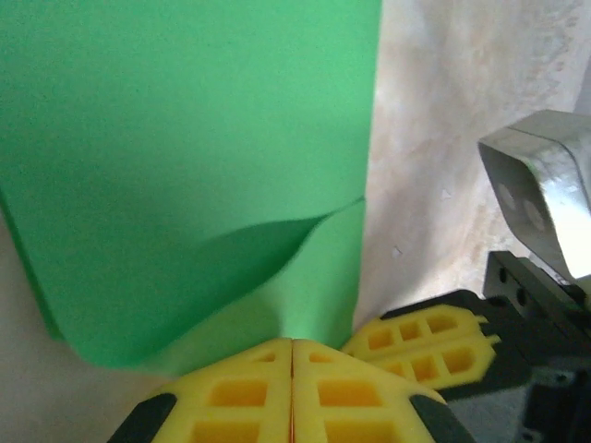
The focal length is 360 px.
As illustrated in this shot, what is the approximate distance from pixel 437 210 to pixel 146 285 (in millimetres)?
160

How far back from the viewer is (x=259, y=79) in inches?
3.18

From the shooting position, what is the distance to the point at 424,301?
15.0 centimetres

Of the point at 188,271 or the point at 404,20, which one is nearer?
the point at 188,271

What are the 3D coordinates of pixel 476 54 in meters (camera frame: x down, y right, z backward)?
(-0.081, 0.090, -0.173)

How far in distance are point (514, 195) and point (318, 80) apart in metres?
0.072

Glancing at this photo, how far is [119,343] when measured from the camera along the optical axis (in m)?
0.072

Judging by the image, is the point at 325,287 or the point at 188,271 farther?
the point at 325,287

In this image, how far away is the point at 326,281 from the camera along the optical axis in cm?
11.9

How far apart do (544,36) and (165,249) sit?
1.026ft

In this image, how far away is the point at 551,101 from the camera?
347 mm

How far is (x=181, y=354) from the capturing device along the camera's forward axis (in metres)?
0.080

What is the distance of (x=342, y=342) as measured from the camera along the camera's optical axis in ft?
0.471

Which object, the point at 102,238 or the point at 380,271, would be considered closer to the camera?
the point at 102,238

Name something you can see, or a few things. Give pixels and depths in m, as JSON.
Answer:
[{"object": "paper", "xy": [186, 138], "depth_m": 0.071}]

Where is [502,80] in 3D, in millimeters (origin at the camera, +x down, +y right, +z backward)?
(-86, 128, -215)

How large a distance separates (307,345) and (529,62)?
270 millimetres

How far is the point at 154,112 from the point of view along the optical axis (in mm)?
65
